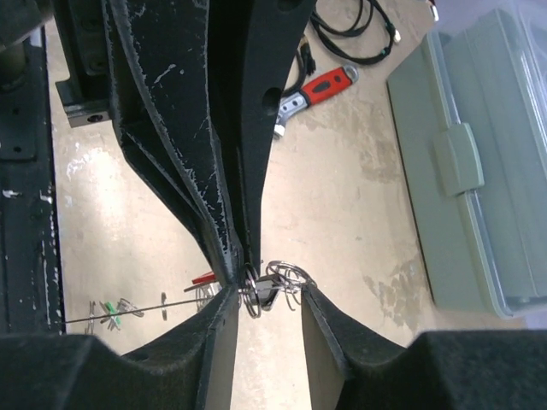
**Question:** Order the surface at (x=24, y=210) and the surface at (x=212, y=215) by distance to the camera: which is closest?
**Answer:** the surface at (x=212, y=215)

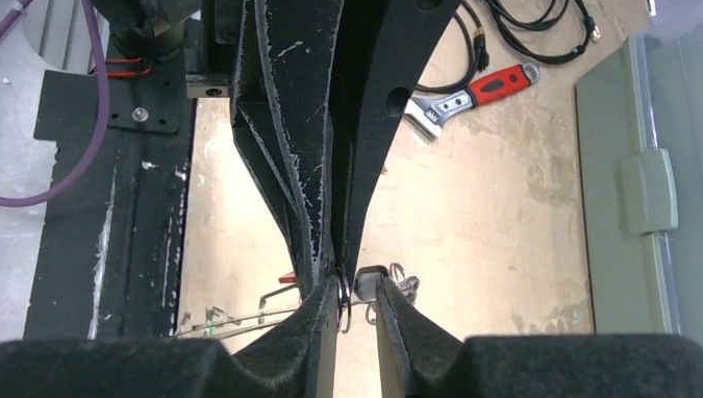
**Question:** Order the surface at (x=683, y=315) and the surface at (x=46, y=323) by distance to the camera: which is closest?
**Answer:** the surface at (x=46, y=323)

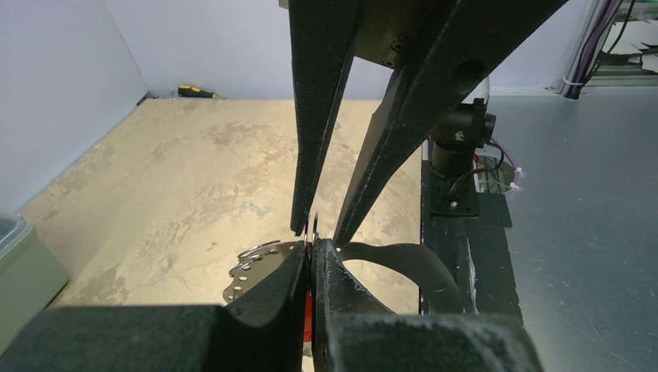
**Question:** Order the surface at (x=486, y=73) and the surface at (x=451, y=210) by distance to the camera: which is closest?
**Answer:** the surface at (x=486, y=73)

